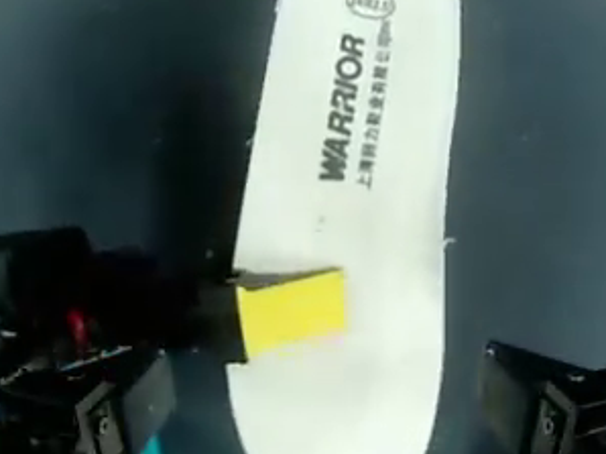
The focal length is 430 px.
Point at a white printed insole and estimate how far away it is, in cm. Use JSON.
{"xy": [344, 190], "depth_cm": 14.7}
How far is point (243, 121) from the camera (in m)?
0.301
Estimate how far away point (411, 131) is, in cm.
14.4
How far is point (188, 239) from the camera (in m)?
0.321
